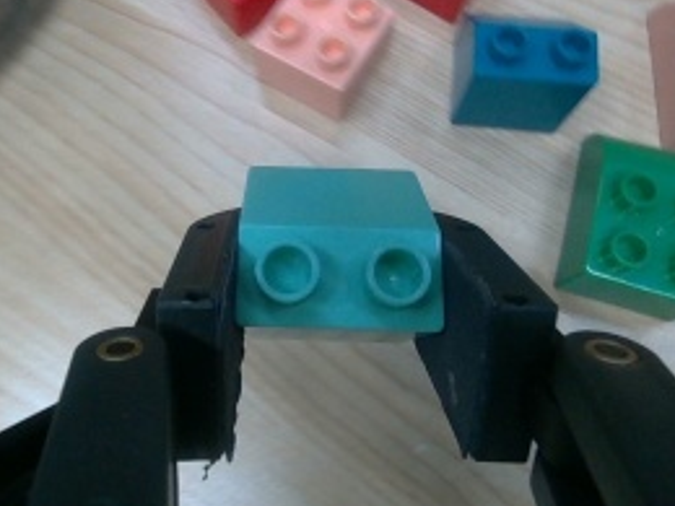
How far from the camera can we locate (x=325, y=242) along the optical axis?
94 mm

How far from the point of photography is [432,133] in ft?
0.581

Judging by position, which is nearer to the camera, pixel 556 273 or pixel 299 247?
pixel 299 247

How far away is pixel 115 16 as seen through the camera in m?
0.185

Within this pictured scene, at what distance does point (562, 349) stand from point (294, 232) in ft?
0.140

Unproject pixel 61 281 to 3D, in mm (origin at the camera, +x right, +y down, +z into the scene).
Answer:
(-83, 9, 161)

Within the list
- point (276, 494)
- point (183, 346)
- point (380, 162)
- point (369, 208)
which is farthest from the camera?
point (380, 162)

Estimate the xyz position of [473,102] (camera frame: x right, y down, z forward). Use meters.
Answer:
(0.038, -0.043, 0.165)

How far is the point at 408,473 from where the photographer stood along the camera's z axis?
152mm

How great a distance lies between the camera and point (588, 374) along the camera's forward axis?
6.8 centimetres

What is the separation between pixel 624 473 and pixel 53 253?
157 mm

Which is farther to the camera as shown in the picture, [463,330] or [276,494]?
[276,494]

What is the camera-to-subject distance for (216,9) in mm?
184

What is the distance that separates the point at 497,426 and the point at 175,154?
0.129 meters

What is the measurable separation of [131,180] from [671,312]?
6.14 inches

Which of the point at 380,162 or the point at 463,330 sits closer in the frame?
the point at 463,330

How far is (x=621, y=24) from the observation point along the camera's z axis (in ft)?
0.620

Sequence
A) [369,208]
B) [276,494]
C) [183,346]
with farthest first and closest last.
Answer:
[276,494]
[369,208]
[183,346]

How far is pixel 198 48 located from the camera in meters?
0.183

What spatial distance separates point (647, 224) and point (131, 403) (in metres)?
0.139

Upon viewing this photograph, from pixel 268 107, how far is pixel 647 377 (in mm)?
138

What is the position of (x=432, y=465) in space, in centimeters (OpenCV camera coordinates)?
(2.4, 5.5, 15.2)

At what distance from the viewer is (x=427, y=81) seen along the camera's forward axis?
18.2 cm
